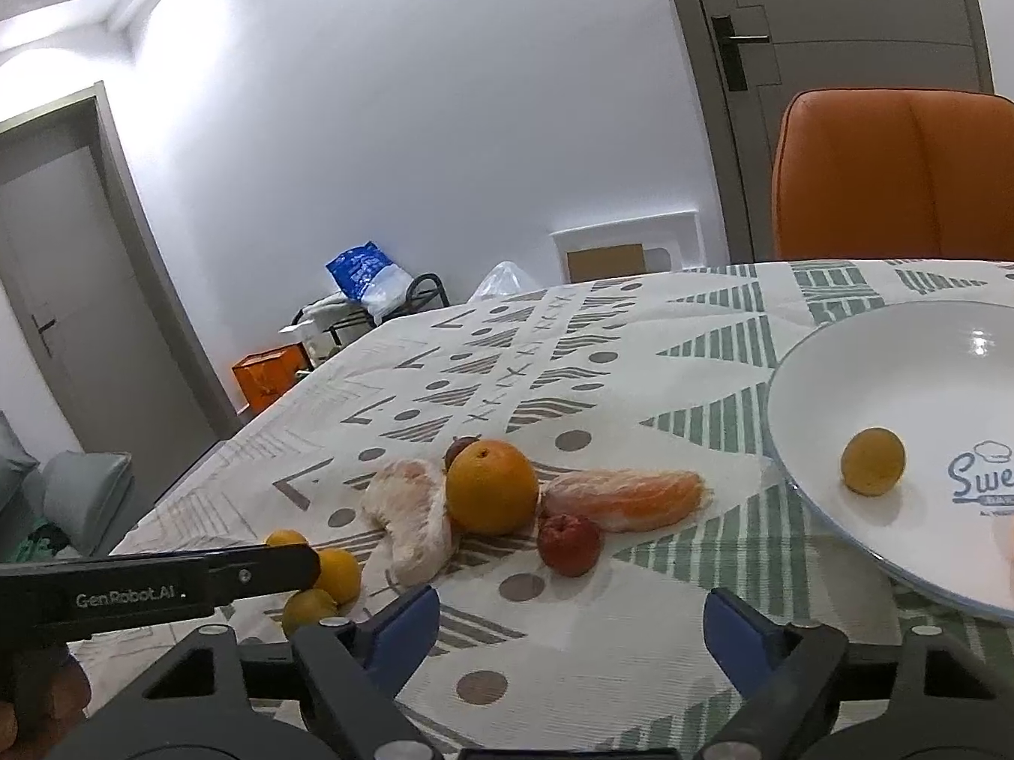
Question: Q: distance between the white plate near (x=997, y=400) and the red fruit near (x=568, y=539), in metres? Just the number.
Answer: 0.217

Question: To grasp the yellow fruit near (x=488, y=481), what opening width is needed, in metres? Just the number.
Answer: 0.040

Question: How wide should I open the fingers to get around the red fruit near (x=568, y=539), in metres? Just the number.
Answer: 0.024

